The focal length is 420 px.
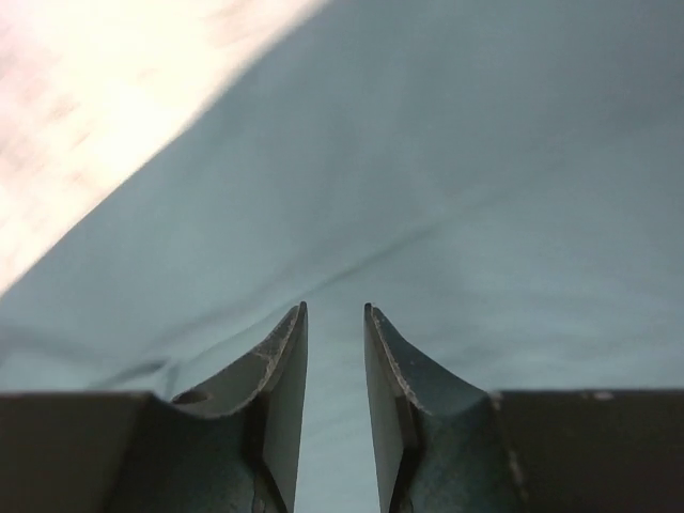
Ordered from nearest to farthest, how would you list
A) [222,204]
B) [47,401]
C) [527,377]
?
[47,401] < [527,377] < [222,204]

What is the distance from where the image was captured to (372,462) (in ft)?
0.98

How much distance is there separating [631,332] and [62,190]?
16.97 inches

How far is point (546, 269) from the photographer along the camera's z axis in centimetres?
23.7

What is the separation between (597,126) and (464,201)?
77 millimetres

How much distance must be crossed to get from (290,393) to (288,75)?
23.0 cm

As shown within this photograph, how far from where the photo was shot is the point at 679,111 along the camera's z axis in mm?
204

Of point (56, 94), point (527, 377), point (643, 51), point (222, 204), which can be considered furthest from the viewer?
point (56, 94)

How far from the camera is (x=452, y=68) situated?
0.769 feet

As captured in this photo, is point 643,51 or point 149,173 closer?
point 643,51

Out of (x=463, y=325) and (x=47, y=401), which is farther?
(x=463, y=325)

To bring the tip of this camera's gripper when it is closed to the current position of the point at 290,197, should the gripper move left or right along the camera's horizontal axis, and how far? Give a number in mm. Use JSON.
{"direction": "left", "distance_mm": 32}

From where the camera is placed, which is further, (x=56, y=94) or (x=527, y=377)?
(x=56, y=94)

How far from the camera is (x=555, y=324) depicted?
0.24m

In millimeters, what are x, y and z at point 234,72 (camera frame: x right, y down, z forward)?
(-72, -126, 281)

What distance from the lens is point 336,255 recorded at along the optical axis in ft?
0.92

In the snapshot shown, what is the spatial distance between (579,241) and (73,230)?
0.39 m

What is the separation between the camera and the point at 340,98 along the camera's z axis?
0.26 meters

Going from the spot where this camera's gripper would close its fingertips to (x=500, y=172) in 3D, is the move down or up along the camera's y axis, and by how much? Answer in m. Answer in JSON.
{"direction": "up", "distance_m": 0.069}

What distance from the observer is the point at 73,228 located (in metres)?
0.36

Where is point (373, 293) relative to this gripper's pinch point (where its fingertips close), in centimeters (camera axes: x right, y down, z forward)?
(2.4, 0.3, 12.6)

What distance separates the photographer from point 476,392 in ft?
0.25

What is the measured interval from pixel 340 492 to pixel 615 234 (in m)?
0.26

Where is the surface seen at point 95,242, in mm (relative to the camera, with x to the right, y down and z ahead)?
(-207, -13, 352)

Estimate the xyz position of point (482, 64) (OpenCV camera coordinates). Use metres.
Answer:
(0.079, -0.107, 0.229)

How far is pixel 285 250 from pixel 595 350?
0.656 feet

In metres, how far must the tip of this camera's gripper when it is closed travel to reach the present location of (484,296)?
0.14
